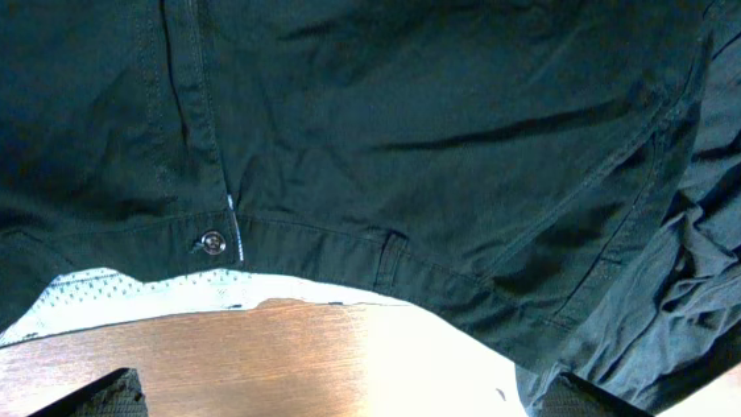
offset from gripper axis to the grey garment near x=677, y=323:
272 millimetres right, 138 millimetres down
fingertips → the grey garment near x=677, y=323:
374 millimetres
